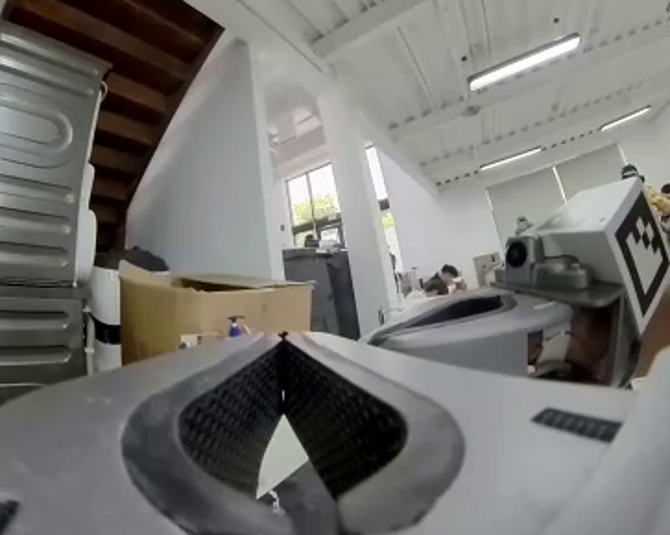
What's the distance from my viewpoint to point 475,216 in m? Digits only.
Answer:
6.25
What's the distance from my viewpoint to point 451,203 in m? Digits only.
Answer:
6.46
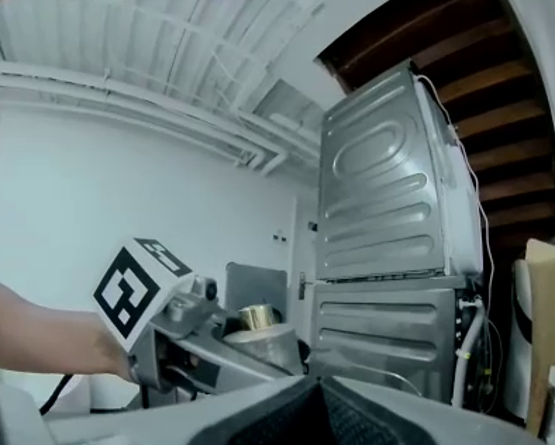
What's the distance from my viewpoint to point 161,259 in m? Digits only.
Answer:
0.17
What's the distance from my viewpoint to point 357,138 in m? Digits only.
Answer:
0.80
